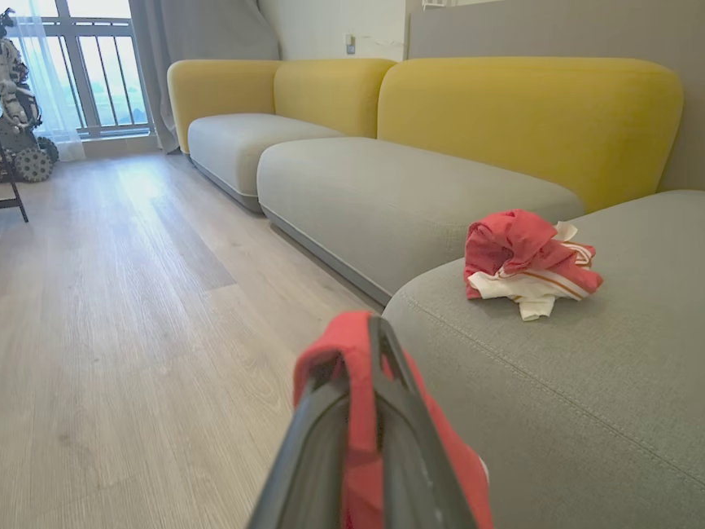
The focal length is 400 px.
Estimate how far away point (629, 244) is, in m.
0.674
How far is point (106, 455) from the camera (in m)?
0.728
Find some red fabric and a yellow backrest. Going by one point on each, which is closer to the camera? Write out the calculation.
Red fabric: pixel (510, 243), depth ≈ 46.9 cm
Yellow backrest: pixel (564, 119), depth ≈ 113.4 cm
Depths: 46.9 < 113.4
Closer to the camera: red fabric
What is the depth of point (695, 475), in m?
0.328
